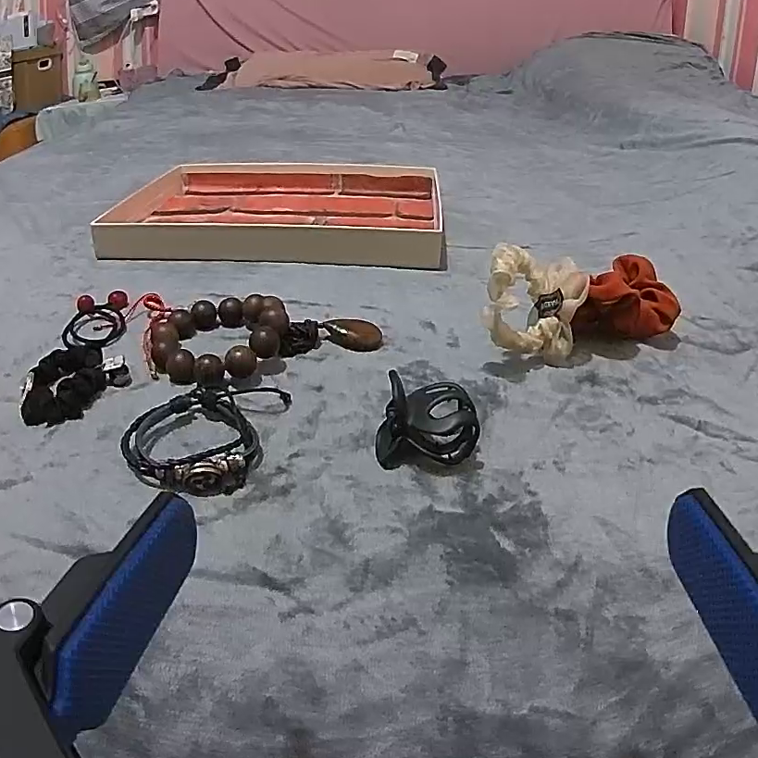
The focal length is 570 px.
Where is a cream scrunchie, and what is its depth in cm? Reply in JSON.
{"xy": [547, 338], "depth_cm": 36.2}
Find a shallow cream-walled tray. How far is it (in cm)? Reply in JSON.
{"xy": [229, 205], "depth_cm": 62.8}
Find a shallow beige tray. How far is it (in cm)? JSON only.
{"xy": [126, 233], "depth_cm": 46.9}
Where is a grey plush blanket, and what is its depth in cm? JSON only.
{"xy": [414, 710], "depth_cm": 17.0}
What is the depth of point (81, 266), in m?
0.467
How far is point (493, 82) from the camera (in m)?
1.767
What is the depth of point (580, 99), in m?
1.321
